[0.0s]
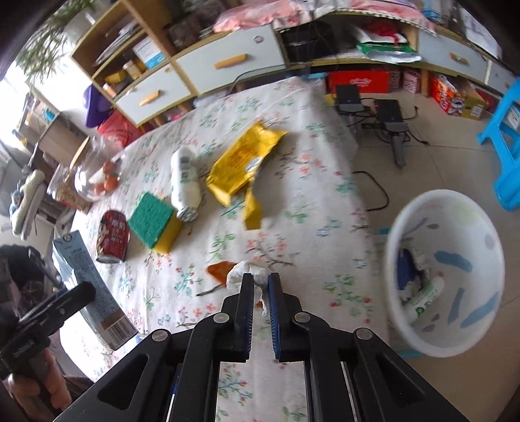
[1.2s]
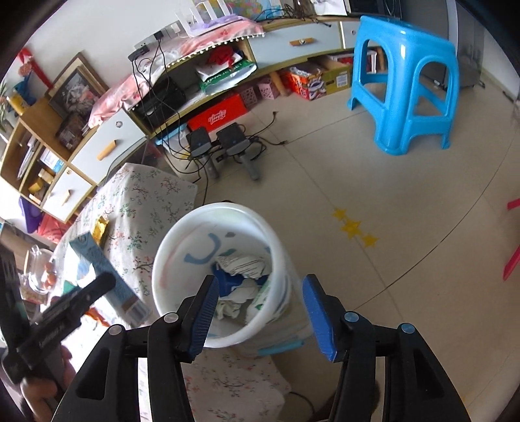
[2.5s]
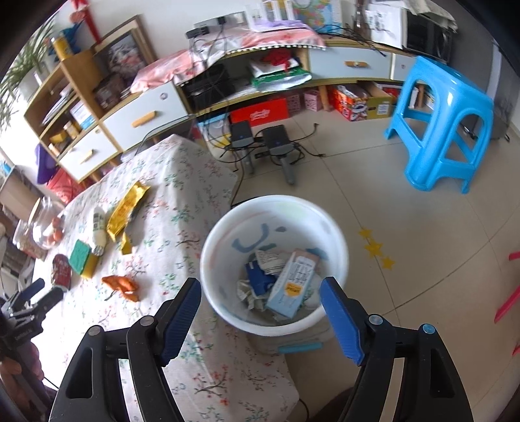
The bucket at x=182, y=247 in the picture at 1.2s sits 30.3 cm from the camera.
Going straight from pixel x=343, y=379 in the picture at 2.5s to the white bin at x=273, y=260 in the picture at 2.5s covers 38.1 cm.
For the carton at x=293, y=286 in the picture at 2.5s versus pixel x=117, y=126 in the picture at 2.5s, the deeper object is pixel x=117, y=126 in the picture at 2.5s.
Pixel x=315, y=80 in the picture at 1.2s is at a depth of 70.5 cm.
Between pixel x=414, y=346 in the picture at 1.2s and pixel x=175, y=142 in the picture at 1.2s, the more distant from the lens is pixel x=175, y=142 in the picture at 1.2s.
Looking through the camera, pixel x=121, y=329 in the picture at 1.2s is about 6.2 cm away.
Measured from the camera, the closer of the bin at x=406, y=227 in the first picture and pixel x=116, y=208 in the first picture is the bin at x=406, y=227 in the first picture.
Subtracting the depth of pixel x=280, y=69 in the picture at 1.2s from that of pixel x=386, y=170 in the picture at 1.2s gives -18.8 cm.
